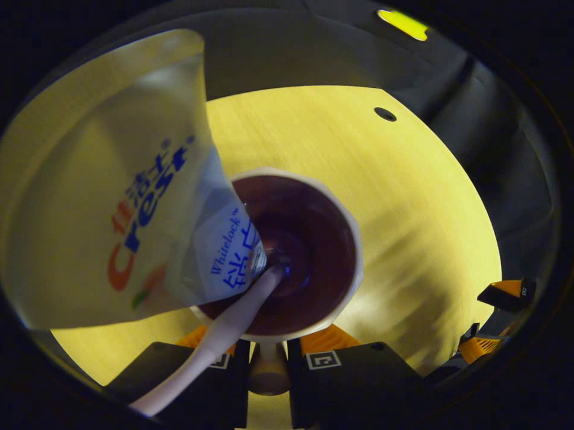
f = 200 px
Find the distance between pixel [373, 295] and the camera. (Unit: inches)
approx. 8.0 in

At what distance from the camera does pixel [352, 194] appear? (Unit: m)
approx. 0.246 m

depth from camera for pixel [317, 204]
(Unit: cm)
approx. 9.3 cm

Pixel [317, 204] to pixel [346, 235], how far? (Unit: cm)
approx. 2.2 cm

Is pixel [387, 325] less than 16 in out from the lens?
yes

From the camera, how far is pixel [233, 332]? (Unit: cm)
approx. 5.4 cm

